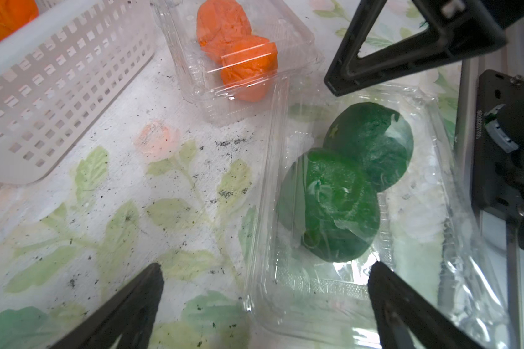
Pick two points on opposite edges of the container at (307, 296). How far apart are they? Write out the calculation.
True size ≈ 19.2 cm
Opposite edges: (260, 203), (476, 229)
Size in pixels = sqrt((476 - 260)^2 + (229 - 203)^2) = 218 px
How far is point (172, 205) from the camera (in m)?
0.182
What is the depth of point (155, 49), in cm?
26.8
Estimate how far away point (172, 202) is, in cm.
18.4
